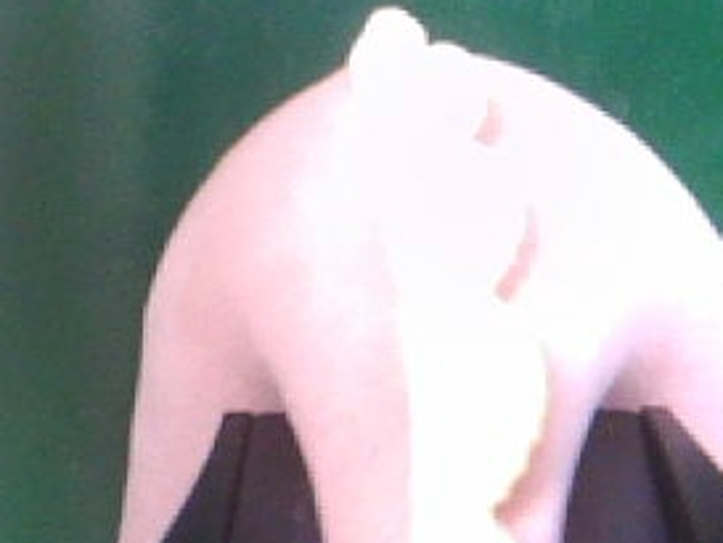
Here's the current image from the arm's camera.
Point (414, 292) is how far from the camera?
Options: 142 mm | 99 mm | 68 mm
99 mm
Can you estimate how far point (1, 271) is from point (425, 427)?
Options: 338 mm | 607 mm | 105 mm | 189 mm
105 mm
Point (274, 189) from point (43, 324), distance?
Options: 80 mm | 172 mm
80 mm
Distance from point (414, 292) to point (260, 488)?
18 mm
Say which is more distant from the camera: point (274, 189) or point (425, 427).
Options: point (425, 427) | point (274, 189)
point (274, 189)
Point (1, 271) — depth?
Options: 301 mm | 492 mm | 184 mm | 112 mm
184 mm
